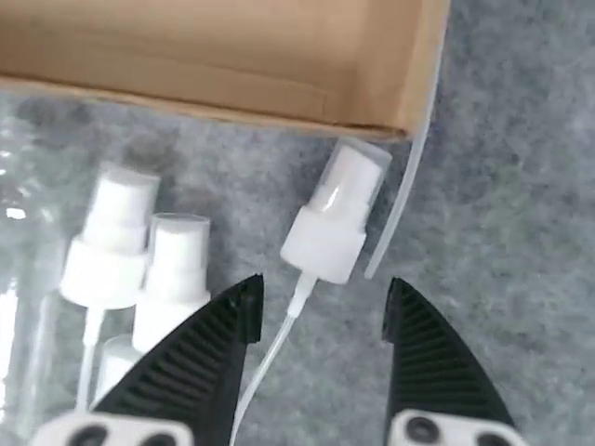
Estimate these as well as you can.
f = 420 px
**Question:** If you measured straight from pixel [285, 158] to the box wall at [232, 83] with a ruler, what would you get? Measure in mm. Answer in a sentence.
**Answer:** They're about 28 millimetres apart.

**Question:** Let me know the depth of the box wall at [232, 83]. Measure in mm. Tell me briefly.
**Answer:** About 131 millimetres from the camera.

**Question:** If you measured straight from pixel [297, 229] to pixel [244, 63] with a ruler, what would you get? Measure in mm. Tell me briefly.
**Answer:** roughly 54 millimetres

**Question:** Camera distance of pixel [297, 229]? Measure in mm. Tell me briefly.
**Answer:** Approximately 131 millimetres.

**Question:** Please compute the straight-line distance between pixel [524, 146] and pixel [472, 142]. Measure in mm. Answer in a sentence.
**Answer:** I get 17 millimetres.

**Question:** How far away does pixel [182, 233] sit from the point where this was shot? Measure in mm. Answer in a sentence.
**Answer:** I'd estimate 130 millimetres.

